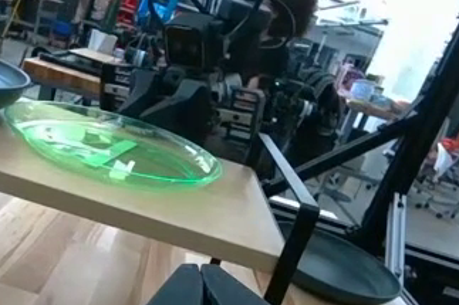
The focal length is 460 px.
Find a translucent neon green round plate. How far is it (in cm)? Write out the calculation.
Location: (97, 142)
Endpoints: (7, 117), (216, 177)
Span in pixels = √((216 − 7)² + (177 − 117)²) = 217 px
Real span ≈ 15.5 cm
Depth = focal length × real span / span in pixels = 460 × 15.5 / 217 = 32.9 cm
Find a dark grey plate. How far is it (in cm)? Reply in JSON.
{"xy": [340, 273], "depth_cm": 64.1}
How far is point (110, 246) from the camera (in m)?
0.533
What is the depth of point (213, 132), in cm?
47.1
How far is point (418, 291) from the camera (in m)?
0.798
